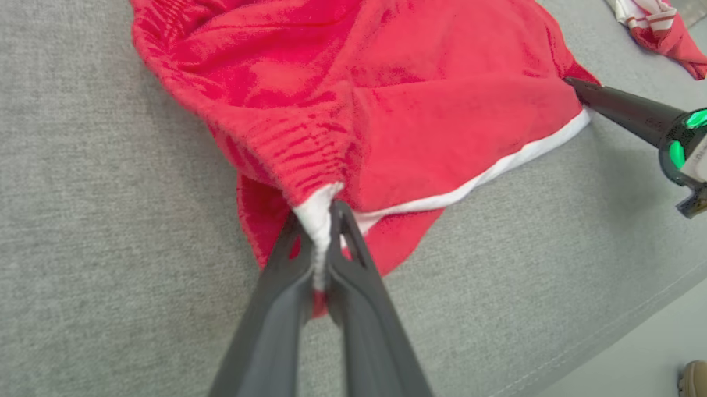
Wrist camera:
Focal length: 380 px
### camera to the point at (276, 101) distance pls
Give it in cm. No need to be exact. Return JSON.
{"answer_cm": 14}

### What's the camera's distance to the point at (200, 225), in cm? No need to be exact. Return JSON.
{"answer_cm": 12}

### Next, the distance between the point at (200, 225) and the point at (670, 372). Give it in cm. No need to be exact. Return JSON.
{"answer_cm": 100}

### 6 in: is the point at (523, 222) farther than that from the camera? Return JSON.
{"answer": true}

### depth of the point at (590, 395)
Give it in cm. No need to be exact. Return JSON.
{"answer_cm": 66}

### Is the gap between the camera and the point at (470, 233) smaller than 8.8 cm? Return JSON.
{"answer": false}

